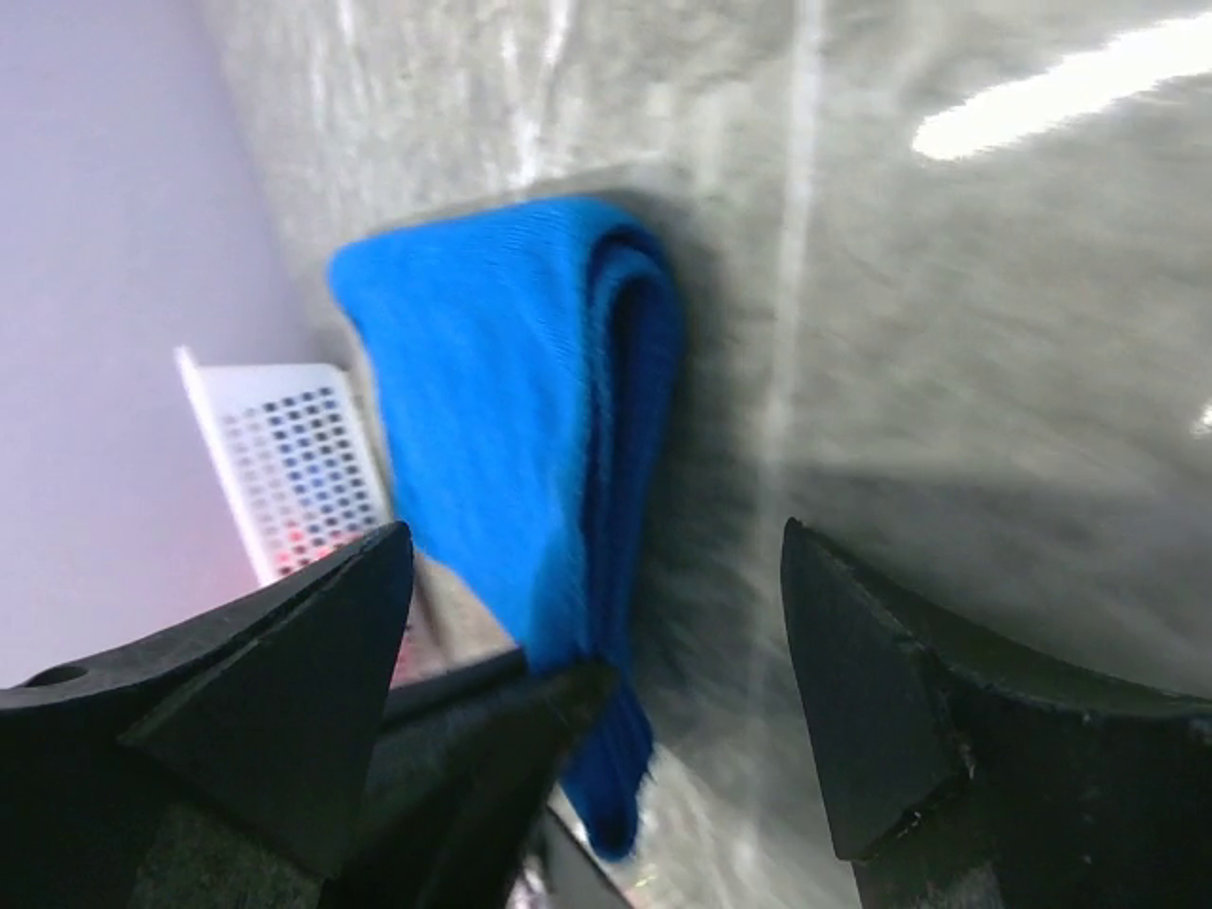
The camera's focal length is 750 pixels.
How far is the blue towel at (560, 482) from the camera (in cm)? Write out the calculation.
Physical span ≈ 16.1 cm
Endpoints: (481, 215), (645, 768)
Span in the image = √((645 − 481)² + (768 − 215)²) = 577 px
Depth = focal length × physical span ÷ span in the image = 750 × 16.1 ÷ 577 = 20.9 cm
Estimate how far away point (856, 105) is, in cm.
10.5
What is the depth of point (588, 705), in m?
0.189
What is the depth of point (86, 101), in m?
0.664
